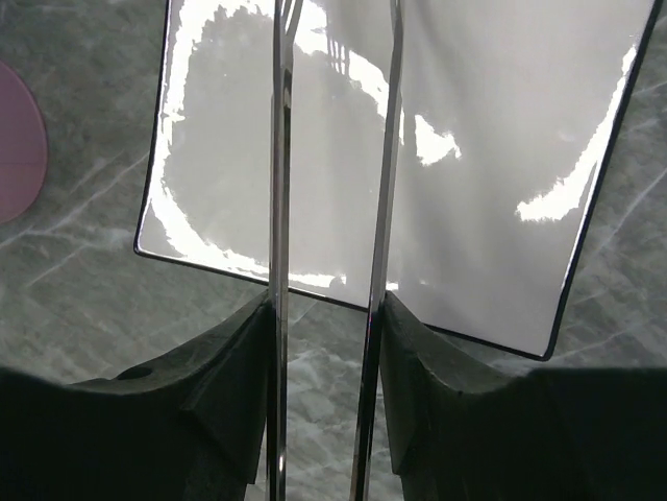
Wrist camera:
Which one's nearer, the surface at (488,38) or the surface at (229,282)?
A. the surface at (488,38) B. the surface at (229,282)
A. the surface at (488,38)
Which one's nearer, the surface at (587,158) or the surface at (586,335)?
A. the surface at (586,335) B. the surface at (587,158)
B. the surface at (587,158)
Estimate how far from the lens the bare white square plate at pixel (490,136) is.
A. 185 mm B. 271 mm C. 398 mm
A. 185 mm
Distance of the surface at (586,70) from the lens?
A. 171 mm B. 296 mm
A. 171 mm
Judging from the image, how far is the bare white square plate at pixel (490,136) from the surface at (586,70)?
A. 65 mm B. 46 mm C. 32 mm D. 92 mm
B. 46 mm
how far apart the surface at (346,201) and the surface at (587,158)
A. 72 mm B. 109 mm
B. 109 mm
